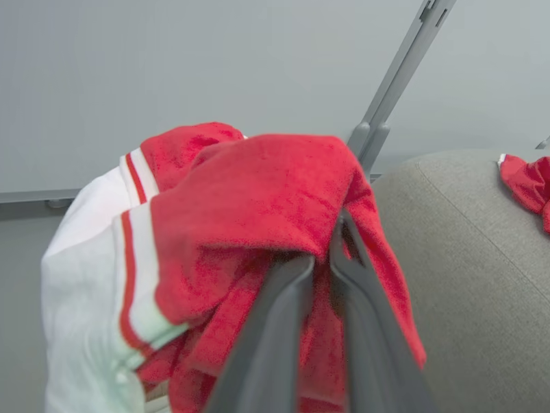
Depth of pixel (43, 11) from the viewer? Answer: About 37.6 cm
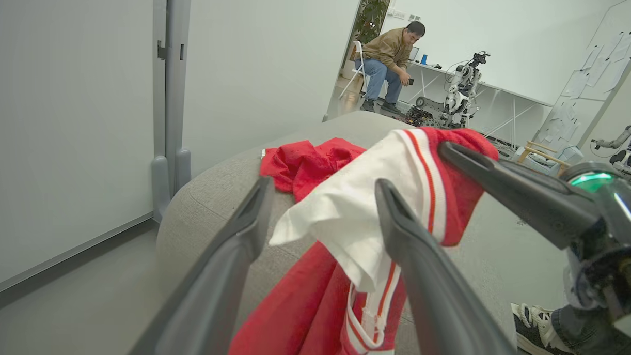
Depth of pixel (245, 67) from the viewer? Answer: About 73.5 cm
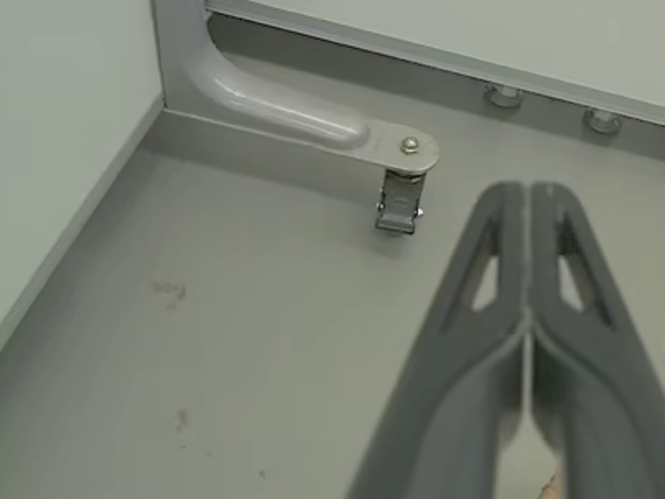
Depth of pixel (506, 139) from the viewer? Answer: About 73.4 cm
